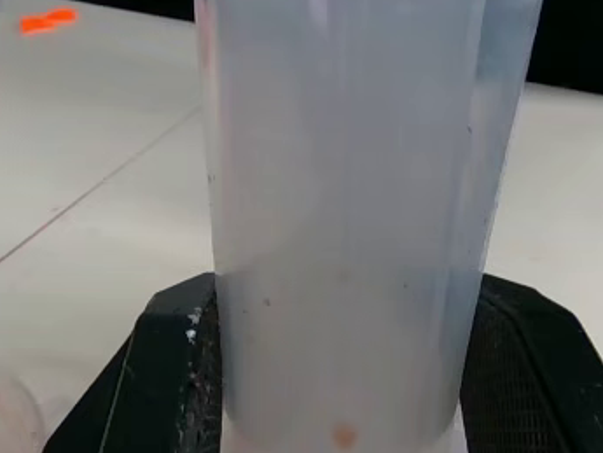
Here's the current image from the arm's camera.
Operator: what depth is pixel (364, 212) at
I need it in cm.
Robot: About 7.6 cm.
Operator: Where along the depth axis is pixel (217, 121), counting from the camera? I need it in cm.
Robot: About 8.0 cm.
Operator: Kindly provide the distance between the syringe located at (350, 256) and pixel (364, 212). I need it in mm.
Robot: About 5 mm.
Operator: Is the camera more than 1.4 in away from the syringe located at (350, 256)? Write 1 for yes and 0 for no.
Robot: 1
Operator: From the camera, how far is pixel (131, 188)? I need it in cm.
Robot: About 42.9 cm.
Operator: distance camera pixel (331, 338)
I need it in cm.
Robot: About 8.1 cm.
